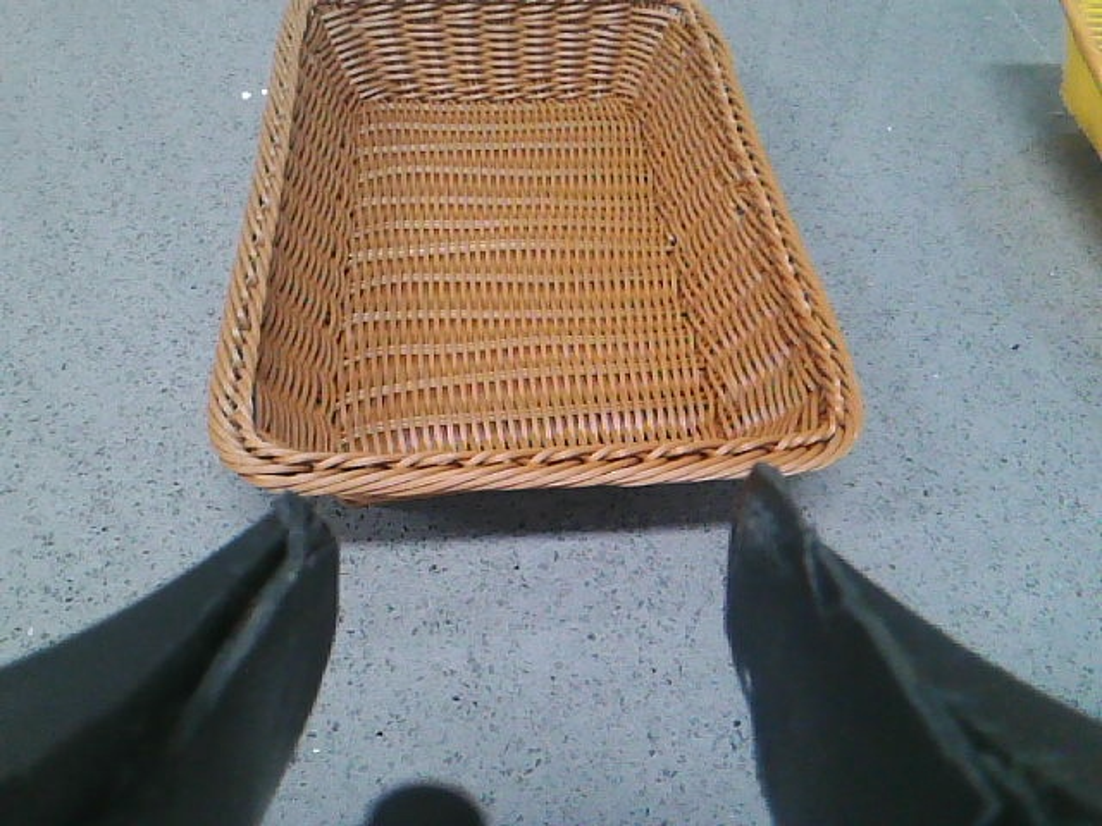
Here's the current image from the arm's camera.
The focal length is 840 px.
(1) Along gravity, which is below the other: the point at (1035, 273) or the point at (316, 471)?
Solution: It's the point at (1035, 273).
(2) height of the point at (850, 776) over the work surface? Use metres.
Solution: Its height is 0.230m.
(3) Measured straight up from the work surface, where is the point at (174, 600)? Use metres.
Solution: Its height is 0.237m.
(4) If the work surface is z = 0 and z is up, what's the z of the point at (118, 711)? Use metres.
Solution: Its height is 0.246m.
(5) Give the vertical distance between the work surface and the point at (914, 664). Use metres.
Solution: It's 0.242m up.
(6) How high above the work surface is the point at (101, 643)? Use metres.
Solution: Its height is 0.241m.
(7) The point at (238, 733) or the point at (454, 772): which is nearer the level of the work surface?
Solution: It's the point at (454, 772).
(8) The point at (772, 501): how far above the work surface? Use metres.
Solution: It's 0.227m up.
